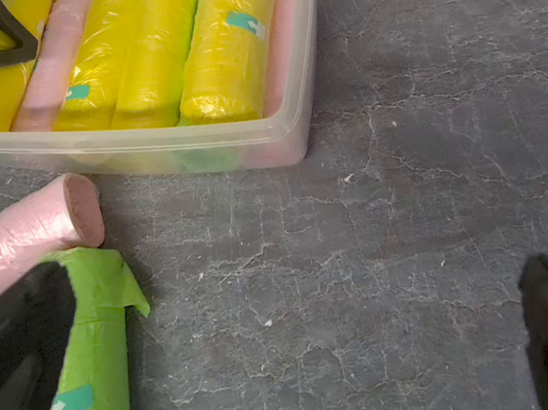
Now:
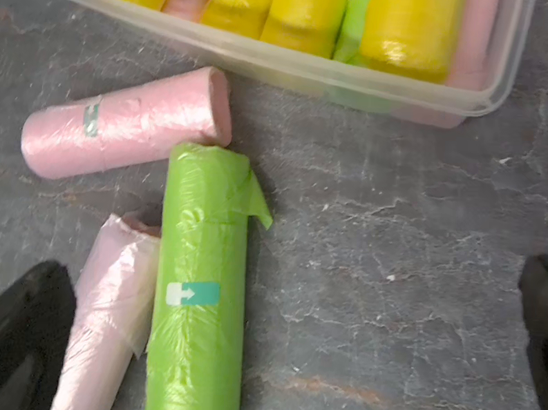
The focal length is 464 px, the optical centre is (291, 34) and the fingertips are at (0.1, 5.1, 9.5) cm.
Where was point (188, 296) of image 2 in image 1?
[58, 409]
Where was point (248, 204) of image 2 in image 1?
[120, 296]
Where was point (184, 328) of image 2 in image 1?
out of view
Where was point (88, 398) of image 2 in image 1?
out of view
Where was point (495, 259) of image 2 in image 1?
[355, 270]
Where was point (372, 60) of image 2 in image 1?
[192, 117]
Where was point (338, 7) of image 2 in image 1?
[175, 83]
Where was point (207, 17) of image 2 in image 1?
[57, 126]
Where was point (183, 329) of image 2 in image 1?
out of view
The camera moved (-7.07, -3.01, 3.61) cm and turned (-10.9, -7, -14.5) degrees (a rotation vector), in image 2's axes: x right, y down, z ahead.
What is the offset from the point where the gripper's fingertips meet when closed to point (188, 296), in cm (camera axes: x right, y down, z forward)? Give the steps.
Same point in image 1: (58, 409)
Lens distortion: small
Without the rotation = (58, 409) rotated by (10.9, 7, 14.5) degrees = (84, 216)
Parallax in x = 84 − 188 = -104 px
Pixels from centre = 84 − 291 = -207 px
Depth = (focal length × move right − pixels from centre × move ahead) ÷ parallax = (464 × (-7.07) − (-207) × 3.61) ÷ (-104) = (-3280.48 − (-747.27)) ÷ (-104) = -2533.21 ÷ (-104) = 24.4 cm
Right of the camera ≈ -5.4 cm
Down from the camera ≈ 12.9 cm
From the fingertips = (right, down, depth) − fingertips = (-5.4, 12.9, 24.4) − (0.1, 5.1, 9.5) = (-5.5, 7.8, 14.9) cm
Between the fingers? no
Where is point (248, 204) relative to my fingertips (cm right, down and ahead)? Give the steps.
Same point in image 1: (120, 296)
Lens distortion: small
Without the rotation = (120, 296) rotated by (10.9, 7, 14.5) degrees = (149, 145)
Parallax in x = 149 − 248 = -99 px
Pixels from centre = 149 − 291 = -142 px
Depth = (focal length × move right − pixels from centre × move ahead) ÷ parallax = (464 × (-7.07) − (-142) × 3.61) ÷ (-99) = (-3280.48 − (-512.62)) ÷ (-99) = -2767.86 ÷ (-99) = 28.0 cm
Right of the camera ≈ -2.6 cm
Down from the camera ≈ 9.6 cm
From the fingertips = (right, down, depth) − fingertips = (-2.6, 9.6, 28.0) − (0.1, 5.1, 9.5) = (-2.7, 4.5, 18.5) cm
Between the fingers? no
